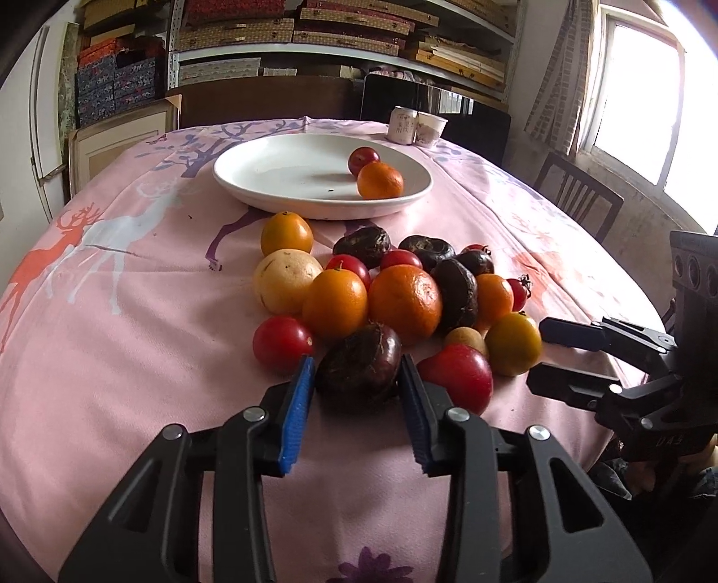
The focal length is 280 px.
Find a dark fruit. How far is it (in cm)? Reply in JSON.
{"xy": [359, 361], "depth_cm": 10.9}
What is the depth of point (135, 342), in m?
0.125
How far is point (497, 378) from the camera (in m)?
0.142
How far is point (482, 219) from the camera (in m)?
0.317
